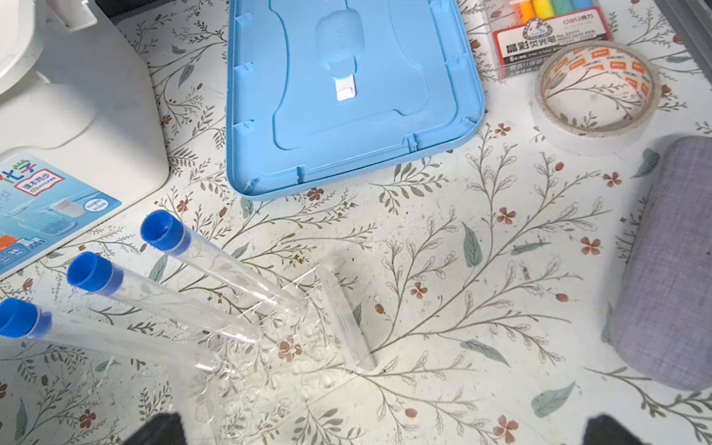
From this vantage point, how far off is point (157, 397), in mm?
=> That's 346mm.
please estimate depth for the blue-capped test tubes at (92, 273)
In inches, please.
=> About 7.7in from the camera.
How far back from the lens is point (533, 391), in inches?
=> Close to 10.4in.
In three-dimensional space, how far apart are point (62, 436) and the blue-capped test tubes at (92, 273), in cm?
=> Best guess: 24.5cm.
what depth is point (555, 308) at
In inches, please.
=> Maybe 11.0in.
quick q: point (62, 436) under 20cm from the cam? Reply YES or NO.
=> NO
